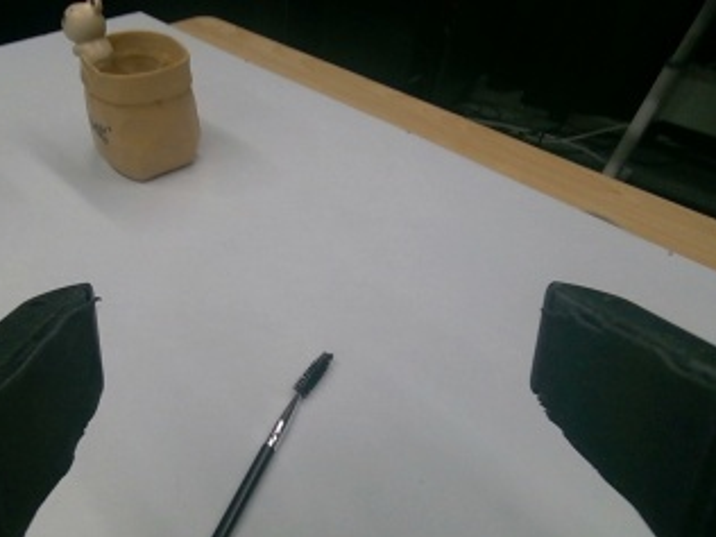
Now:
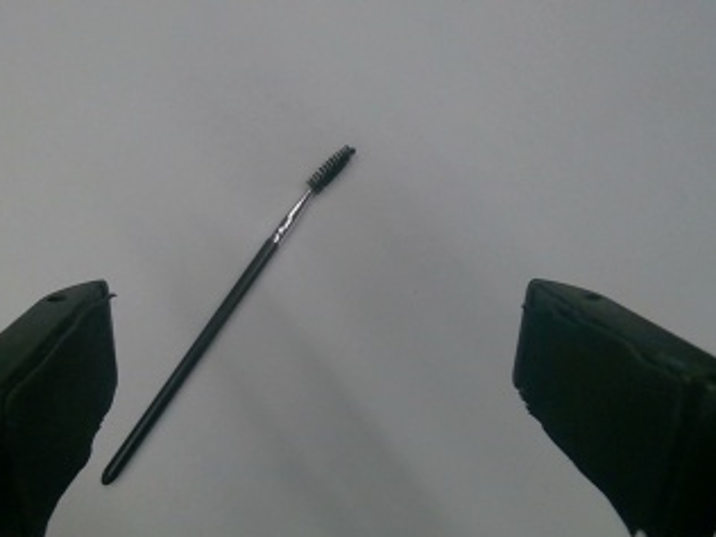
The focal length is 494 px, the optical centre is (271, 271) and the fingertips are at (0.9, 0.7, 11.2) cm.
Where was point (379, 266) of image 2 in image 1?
[379, 460]
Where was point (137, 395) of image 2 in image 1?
out of view
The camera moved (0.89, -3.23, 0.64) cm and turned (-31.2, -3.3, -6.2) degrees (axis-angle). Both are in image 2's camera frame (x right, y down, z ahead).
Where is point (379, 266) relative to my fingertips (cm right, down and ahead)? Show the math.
Same point in image 1: (379, 460)
Lens distortion: small
Without the rotation = (379, 460) rotated by (31.2, 3.3, 6.2) degrees = (397, 194)
Parallax in y = 194 − 266 = -72 px
Pixels from centre = 194 − 271 = -77 px
Depth = (focal length × move down − pixels from centre × move ahead) / parallax = (494 × (-3.23) − (-77) × 0.64) / (-72) = (-1595.62 − (-49.28)) / (-72) = -1546.34 / (-72) = 21.5 cm
Right of the camera = (x − centre x) × depth / focal length = (379 − 271) × 21.5 / 494 = 4.7 cm
Down from the camera = (y − centre y) × depth / focal length = (266 − 271) × 21.5 / 494 = -0.2 cm
From the fingertips = (right, down, depth) − fingertips = (4.7, -0.2, 21.5) − (0.9, 0.7, 11.2) = (3.8, -0.9, 10.3) cm
Is that point where the fingertips would close? no
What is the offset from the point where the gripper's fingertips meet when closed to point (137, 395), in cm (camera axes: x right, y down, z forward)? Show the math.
Same point in image 1: out of view, so can't triangulate
Depth by eye ≈ 19.7 cm
Right of the camera = (x − centre x) × depth / focal length = (137 − 271) × 19.7 / 494 = -5.3 cm
Down from the camera = (y − centre y) × depth / focal length = (395 − 271) × 19.7 / 494 = 4.9 cm
From the fingertips = (right, down, depth) − fingertips = (-5.3, 4.9, 19.7) − (0.9, 0.7, 11.2) = (-6.2, 4.2, 8.5) cm
Is that point where the fingertips would close? no
